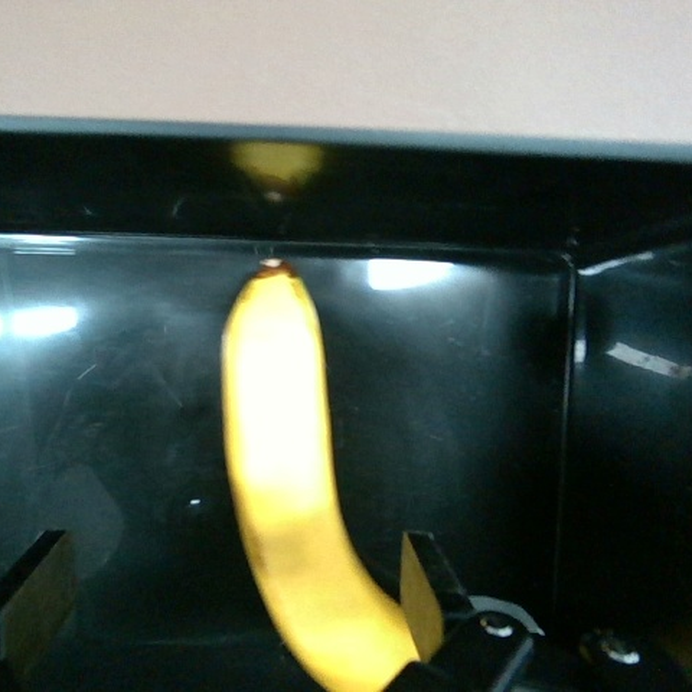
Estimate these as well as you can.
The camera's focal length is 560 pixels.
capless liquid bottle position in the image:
not in frame
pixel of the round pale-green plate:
not in the image
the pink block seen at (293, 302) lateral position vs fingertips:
not in frame
